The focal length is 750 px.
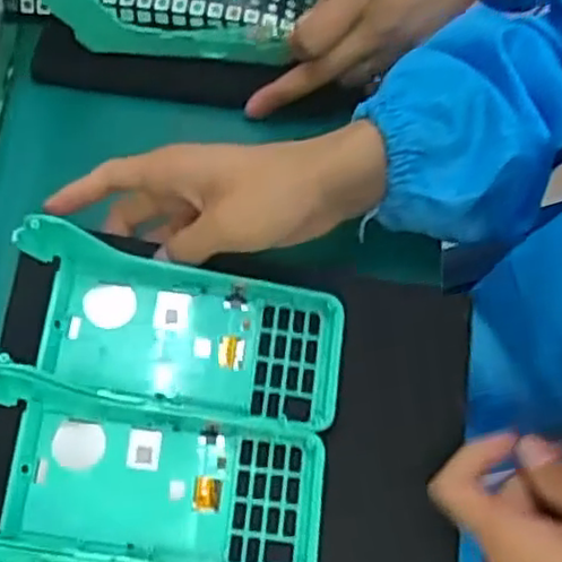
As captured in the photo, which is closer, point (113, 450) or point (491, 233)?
point (113, 450)

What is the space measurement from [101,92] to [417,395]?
0.28 m

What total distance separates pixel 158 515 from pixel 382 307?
0.16 meters

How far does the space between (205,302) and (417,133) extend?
13.9 cm

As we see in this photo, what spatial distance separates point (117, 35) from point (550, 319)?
1.026 feet

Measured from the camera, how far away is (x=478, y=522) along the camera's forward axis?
0.35m

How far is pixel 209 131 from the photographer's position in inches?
19.85

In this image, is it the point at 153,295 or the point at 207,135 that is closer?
the point at 153,295

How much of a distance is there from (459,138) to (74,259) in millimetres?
208

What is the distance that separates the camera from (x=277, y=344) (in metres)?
0.41

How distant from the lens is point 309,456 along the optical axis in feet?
1.23

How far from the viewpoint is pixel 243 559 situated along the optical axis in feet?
1.19

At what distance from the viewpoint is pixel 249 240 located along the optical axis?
380 millimetres

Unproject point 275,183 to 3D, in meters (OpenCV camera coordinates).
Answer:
(-0.004, -0.047, 0.372)

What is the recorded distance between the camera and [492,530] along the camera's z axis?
0.35 m

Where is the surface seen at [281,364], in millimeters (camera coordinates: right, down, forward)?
(-1, 45, 404)

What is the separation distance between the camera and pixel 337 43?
0.46 m

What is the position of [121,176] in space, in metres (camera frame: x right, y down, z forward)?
(-0.086, -0.056, 0.396)

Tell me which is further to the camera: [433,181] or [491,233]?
[491,233]

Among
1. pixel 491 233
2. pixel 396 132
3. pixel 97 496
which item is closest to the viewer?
pixel 97 496

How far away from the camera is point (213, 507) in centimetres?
37.0

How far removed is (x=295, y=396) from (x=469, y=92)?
17.7 cm

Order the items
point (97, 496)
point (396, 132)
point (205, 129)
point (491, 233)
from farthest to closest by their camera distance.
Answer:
point (205, 129) → point (491, 233) → point (396, 132) → point (97, 496)
